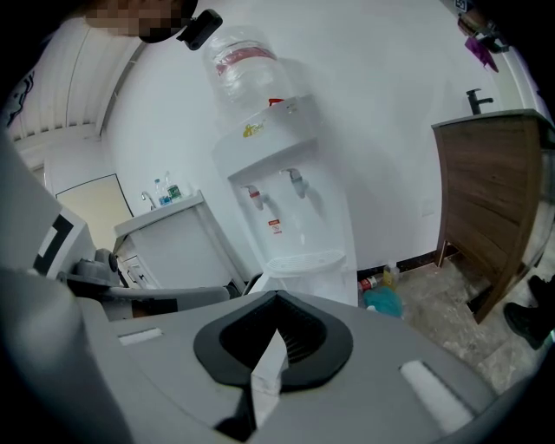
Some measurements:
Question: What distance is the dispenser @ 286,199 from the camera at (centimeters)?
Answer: The camera is 32.5 cm from the dispenser @ 286,199.

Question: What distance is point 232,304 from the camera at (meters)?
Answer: Around 0.076 m.

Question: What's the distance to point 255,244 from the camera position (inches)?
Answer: I'd say 15.5 in.

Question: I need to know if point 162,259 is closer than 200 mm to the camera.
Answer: No

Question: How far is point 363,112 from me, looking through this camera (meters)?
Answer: Maybe 0.346 m.

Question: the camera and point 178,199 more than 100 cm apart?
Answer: No

